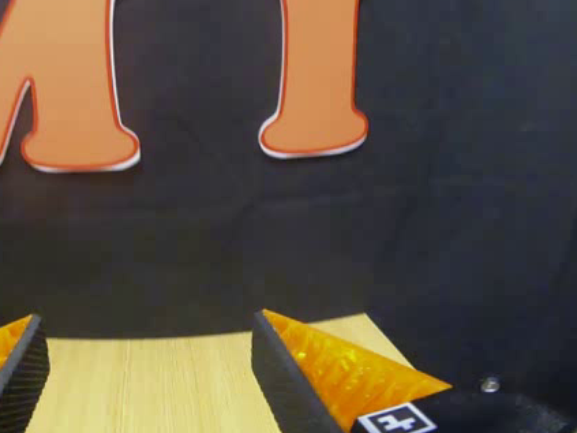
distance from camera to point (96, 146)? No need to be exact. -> Somewhere near 19 inches.
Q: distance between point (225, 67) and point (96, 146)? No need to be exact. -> I get 8 inches.
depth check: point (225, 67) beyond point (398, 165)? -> No.
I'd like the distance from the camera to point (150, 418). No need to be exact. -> That's 21 inches.
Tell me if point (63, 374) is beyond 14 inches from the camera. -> Yes.
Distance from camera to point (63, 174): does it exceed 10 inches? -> Yes.
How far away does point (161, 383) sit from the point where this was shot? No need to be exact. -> The camera is 24 inches from point (161, 383).
